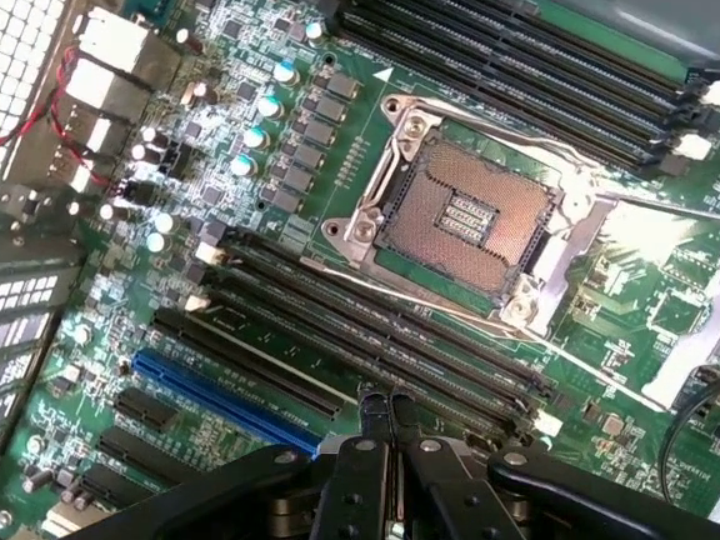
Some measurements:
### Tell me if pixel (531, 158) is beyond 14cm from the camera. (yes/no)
Yes.

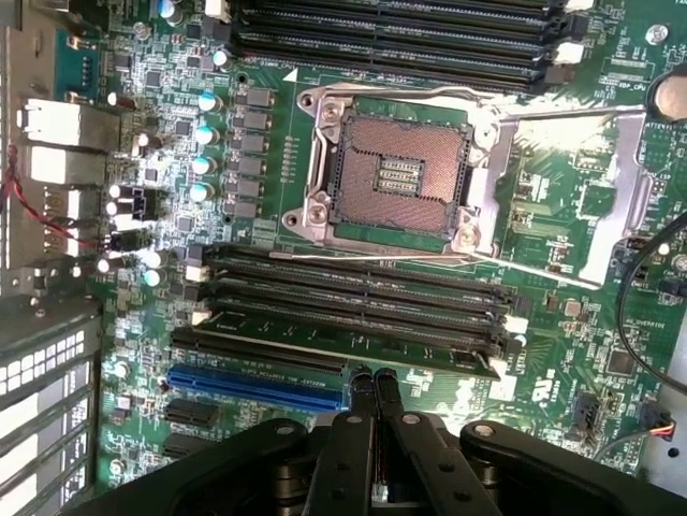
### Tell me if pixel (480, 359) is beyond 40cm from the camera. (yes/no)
No.

